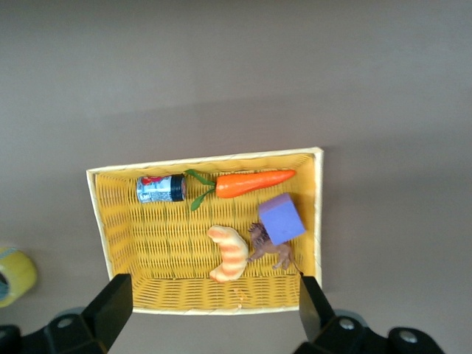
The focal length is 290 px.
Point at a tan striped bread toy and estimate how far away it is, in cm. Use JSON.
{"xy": [233, 247], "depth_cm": 52.2}
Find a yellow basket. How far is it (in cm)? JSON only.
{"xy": [158, 243], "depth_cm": 56.9}
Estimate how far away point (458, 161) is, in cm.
50.0
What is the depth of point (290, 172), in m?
0.50
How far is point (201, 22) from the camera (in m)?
0.48
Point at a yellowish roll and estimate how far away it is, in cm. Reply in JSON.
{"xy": [18, 274], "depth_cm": 57.1}
